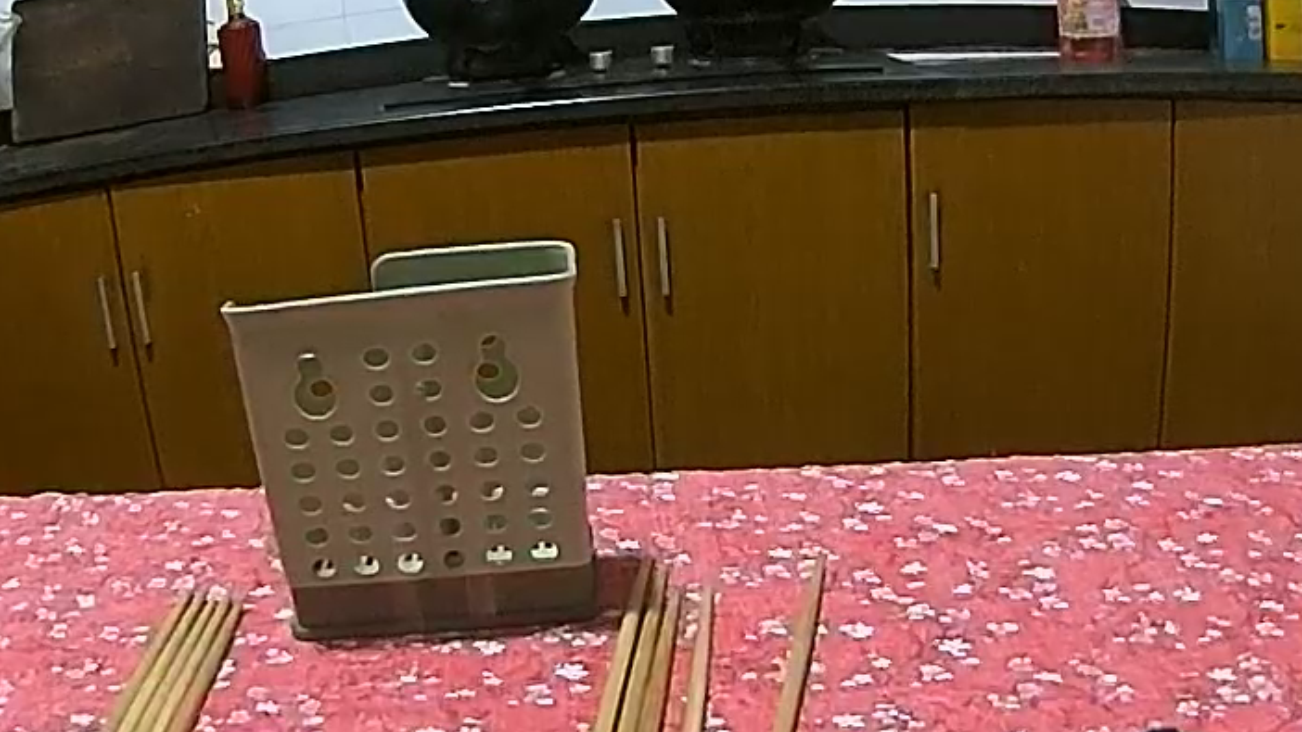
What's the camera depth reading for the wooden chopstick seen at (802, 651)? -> 42 cm
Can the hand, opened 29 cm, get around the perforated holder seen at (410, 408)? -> yep
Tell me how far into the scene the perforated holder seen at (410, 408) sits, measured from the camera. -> 42 cm
